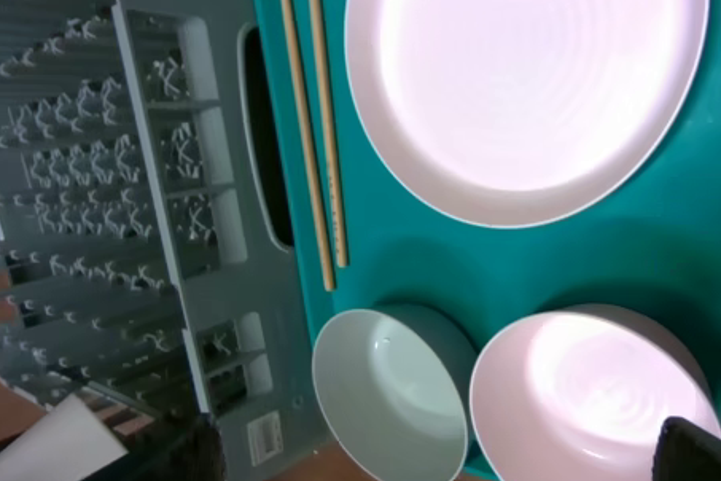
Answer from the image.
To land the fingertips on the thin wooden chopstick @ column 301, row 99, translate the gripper 92 mm to the left, 22 mm up and 285 mm forward.
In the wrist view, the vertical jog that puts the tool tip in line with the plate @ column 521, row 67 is 49 mm up.
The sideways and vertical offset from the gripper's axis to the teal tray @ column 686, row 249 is 115 mm to the right and 25 mm down.
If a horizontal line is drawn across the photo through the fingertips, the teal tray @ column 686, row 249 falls above it.
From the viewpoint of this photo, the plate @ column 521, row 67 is 258 mm away.
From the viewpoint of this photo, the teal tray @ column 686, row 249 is 237 mm away.
